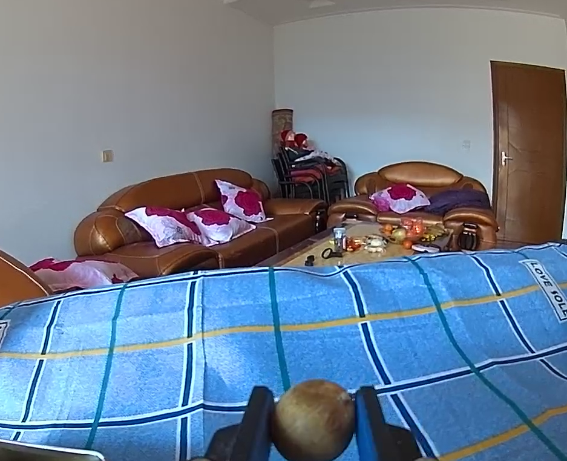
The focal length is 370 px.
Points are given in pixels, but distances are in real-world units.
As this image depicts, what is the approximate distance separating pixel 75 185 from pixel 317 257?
5.810 ft

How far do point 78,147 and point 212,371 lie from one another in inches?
101.08

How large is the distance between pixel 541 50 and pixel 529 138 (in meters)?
1.120

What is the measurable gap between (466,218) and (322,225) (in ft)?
4.360

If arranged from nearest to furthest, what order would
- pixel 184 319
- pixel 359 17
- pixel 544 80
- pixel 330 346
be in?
pixel 330 346 → pixel 184 319 → pixel 544 80 → pixel 359 17

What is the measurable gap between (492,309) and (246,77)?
13.709 feet

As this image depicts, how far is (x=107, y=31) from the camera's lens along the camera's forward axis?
2.388m

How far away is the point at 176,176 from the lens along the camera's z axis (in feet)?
9.636

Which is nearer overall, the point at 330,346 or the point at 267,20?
the point at 330,346

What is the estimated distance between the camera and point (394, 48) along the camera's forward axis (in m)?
3.847

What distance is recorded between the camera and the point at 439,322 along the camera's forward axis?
0.319m

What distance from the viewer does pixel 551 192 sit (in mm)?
3359

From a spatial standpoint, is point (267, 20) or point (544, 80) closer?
point (544, 80)

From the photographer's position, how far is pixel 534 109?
3.291 meters

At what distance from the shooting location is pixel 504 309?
1.064 ft

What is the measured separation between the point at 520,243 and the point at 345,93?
265.6 centimetres

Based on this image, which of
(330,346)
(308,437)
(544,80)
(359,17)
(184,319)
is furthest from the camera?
(359,17)

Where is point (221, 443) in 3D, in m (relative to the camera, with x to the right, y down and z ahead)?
(-0.018, 0.055, 0.085)

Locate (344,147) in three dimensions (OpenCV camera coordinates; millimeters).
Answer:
(702, -996, 4292)

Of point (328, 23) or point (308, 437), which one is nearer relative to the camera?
point (308, 437)

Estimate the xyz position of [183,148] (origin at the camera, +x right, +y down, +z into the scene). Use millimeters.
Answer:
(-903, -763, 3223)

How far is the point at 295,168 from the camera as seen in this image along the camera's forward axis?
13.164ft

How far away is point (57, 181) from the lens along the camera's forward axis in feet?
7.100
